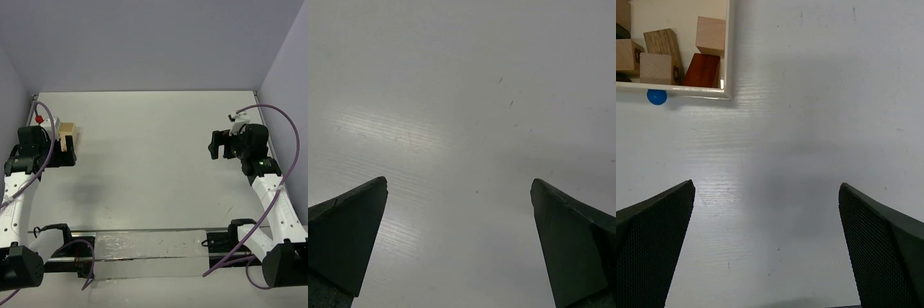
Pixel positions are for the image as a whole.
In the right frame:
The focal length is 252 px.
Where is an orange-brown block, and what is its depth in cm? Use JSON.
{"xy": [703, 69], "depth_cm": 26.8}
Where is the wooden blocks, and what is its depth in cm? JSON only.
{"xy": [654, 67], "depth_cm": 24.4}
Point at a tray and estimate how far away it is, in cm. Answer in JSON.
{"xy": [654, 88], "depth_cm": 22.8}
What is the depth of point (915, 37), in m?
0.307
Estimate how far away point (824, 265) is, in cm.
33.2
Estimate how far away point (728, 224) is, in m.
0.316
